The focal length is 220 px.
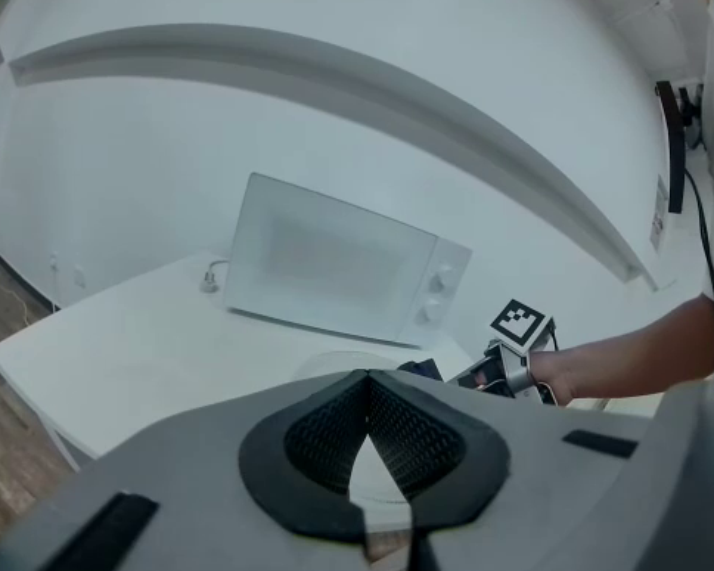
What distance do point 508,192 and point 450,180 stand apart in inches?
11.91

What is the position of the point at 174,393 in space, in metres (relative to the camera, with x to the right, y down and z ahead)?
(-0.210, 0.129, 0.209)

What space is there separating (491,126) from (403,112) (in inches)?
13.05

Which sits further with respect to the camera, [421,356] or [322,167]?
[322,167]

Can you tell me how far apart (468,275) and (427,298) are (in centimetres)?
56.9

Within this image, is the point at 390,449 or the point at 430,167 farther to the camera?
the point at 430,167

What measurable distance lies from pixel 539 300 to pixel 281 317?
1.281 metres

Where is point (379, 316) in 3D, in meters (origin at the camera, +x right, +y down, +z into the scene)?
(0.046, 0.063, 0.450)

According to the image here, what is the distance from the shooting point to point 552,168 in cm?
65.6

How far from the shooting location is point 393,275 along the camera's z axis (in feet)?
1.393

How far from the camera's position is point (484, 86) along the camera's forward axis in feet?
1.694

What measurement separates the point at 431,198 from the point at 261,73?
0.811 metres

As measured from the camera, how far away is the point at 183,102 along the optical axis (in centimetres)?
56.5

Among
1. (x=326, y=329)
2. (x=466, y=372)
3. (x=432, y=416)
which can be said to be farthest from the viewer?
(x=326, y=329)

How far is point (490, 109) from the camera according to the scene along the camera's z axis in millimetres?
546

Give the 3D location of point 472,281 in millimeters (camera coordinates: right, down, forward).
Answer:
(514, -13, 920)

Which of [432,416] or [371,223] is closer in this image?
[432,416]

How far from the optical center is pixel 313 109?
2.115 ft

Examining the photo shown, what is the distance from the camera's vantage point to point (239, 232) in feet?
1.140

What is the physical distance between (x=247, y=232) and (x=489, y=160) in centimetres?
95.2

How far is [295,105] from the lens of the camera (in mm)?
633

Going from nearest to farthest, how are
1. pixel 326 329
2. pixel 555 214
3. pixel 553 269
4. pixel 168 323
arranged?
pixel 168 323, pixel 326 329, pixel 555 214, pixel 553 269

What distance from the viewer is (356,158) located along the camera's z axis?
71.7 cm
